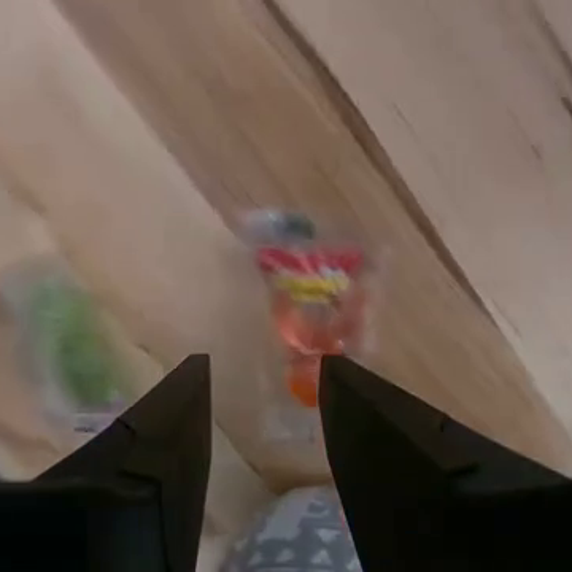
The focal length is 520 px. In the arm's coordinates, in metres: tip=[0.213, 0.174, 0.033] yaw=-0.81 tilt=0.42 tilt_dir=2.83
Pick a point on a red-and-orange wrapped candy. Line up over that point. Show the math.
Red-and-orange wrapped candy: pixel (310, 302)
Going straight down, the gripper lands at: (316, 289)
Gap right in the picture ≈ -0.001 m
Gap up in the picture ≈ -0.004 m
Picture right, in the arm's axes = (cos(yaw), sin(yaw)) = (cos(-0.81), sin(-0.81)) = (0.689, -0.724)
Picture up, in the arm's axes = (-sin(yaw), cos(yaw)) = (0.724, 0.689)
Move = gap right * picture right + gap up * picture up = -0.001 * (0.689, -0.724) + (-0.004) * (0.724, 0.689) = (-0.004, -0.002) m
New position = tip + move = (0.213, 0.174) + (-0.004, -0.002) = (0.209, 0.172) m
Length of the move = sqrt((-0.004)^2 + (-0.002)^2) = 0.004 m
Already lined up (within 0.02 m)? 0.004 < 0.02, so yes
